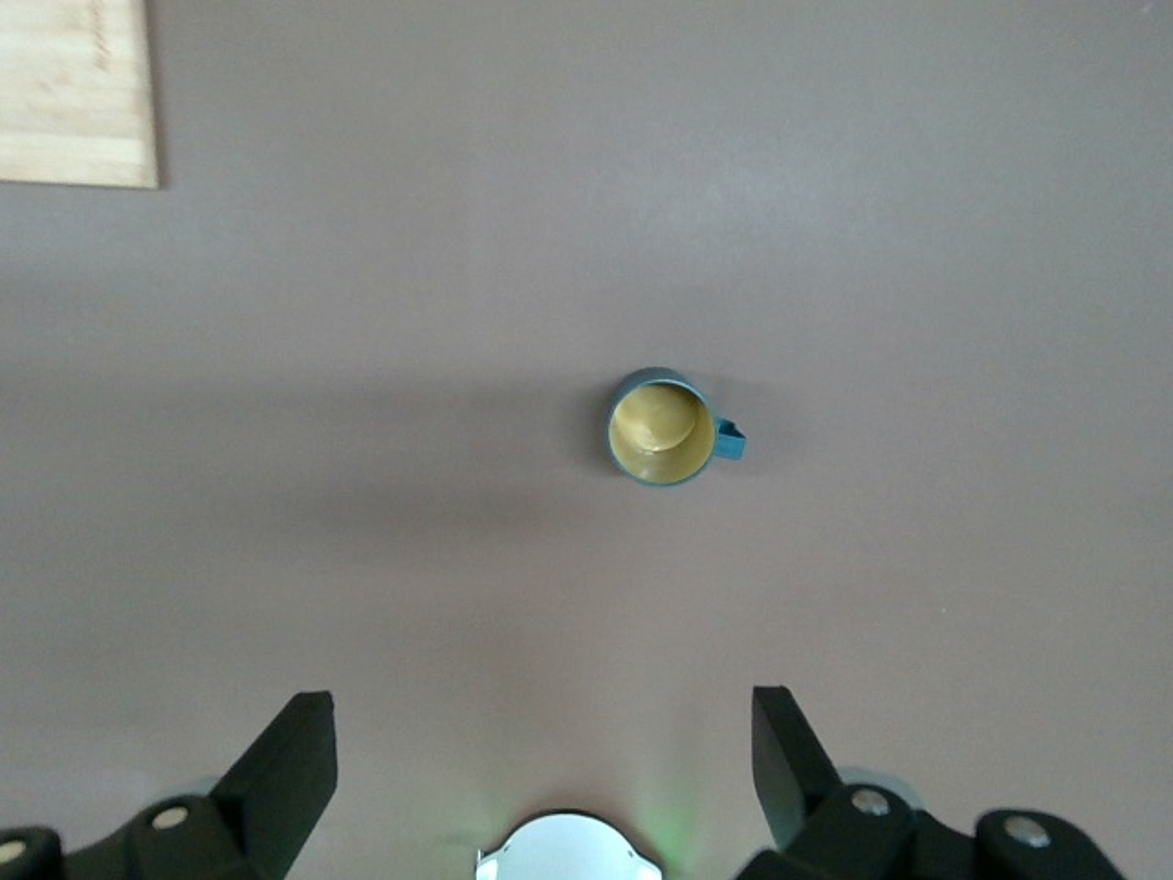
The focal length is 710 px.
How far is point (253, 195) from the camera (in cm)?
58.8
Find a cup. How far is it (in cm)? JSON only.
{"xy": [666, 431], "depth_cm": 61.3}
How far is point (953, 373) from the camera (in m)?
0.595
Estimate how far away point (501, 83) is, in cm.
56.1
